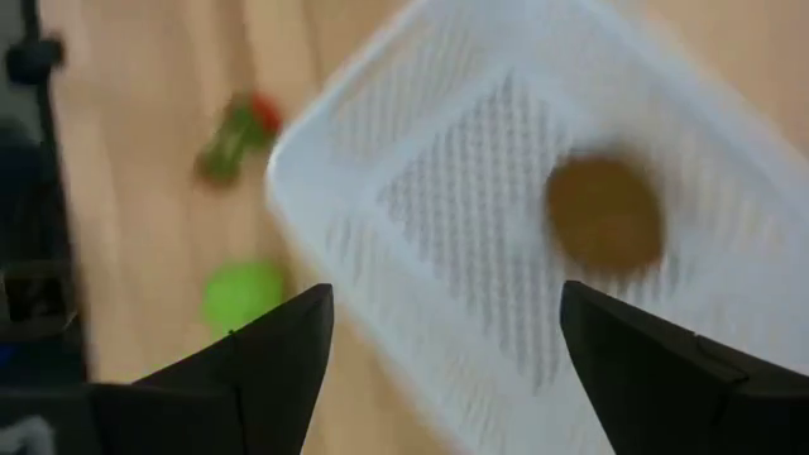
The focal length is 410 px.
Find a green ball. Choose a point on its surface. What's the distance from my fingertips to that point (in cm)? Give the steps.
Where the fingertips would meet: at (445, 299), depth ≈ 10.9 cm
Green ball: at (245, 285), depth ≈ 23.9 cm
Ahead = object depth - fingertip depth = 23.9 - 10.9 = 13.0 cm
Right of the fingertips ≈ -10.5 cm
Down from the fingertips ≈ 1.4 cm
Distance = sqrt(ahead^2 + right^2 + down^2) = sqrt(13.0^2 + (-10.5)^2 + 1.4^2) = 16.8 cm
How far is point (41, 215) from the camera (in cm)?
31.0
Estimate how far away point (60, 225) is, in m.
0.32
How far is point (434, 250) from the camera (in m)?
0.24
